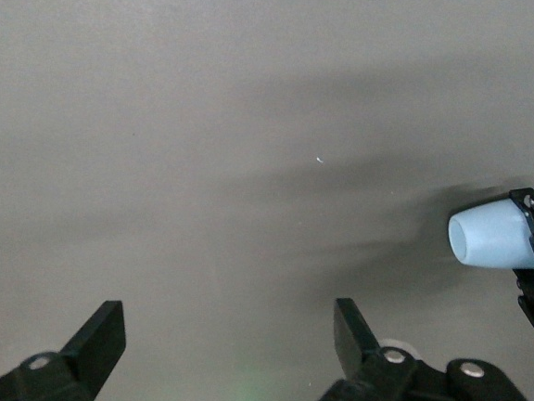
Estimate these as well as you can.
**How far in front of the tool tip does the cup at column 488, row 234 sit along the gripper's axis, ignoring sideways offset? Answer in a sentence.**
The gripper's remaining advance to be level with the cup at column 488, row 234 is 0.193 m.

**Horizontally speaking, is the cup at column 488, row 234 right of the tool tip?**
Yes.

